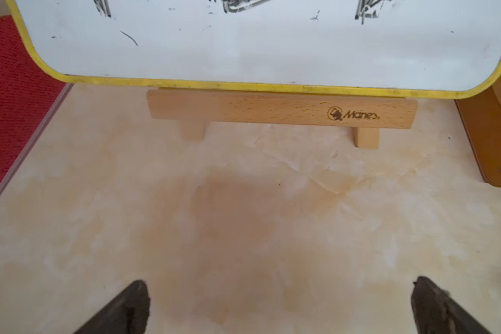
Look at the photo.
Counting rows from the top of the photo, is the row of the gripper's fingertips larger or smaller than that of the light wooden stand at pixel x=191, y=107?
The row number is larger for the gripper's fingertips.

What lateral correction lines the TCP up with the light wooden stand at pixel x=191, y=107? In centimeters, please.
6.1 centimeters to the left or so.

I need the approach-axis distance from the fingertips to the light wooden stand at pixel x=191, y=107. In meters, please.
The light wooden stand at pixel x=191, y=107 is 0.118 meters ahead.

